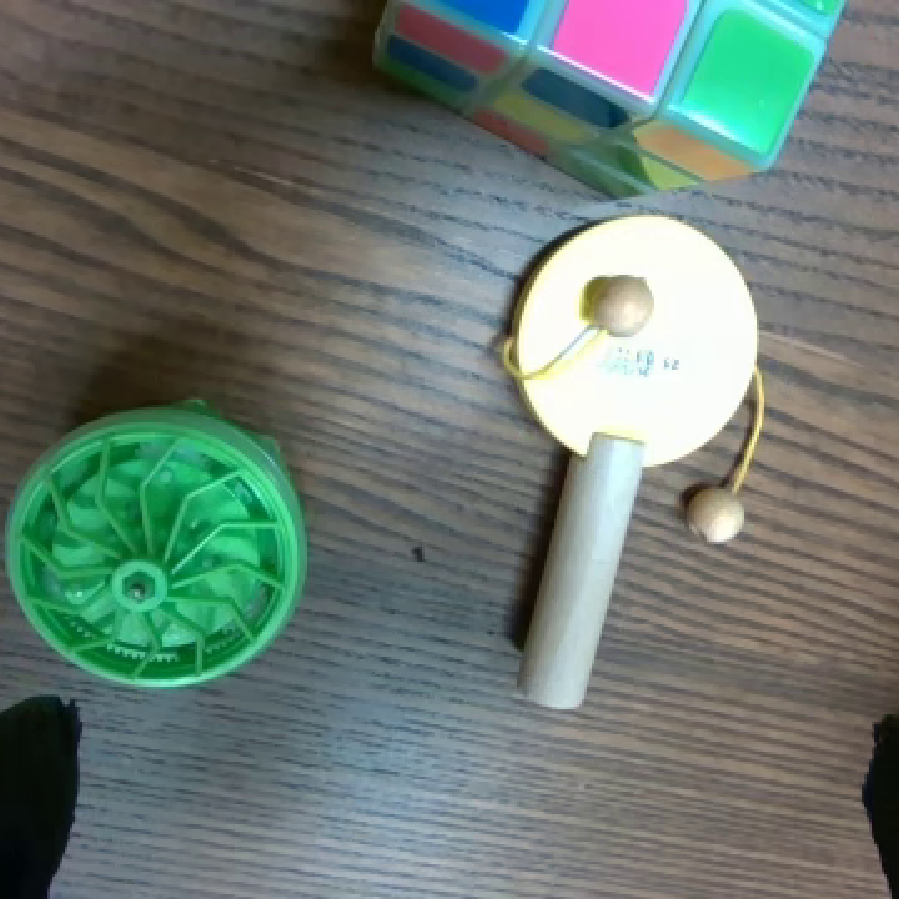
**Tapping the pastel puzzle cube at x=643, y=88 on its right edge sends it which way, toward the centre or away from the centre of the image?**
toward the centre

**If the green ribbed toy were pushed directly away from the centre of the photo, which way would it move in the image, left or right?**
left

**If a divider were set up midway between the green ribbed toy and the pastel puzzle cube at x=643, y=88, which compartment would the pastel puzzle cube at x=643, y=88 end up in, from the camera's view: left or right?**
right

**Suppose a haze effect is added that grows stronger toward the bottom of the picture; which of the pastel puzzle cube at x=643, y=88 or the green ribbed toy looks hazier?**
the green ribbed toy

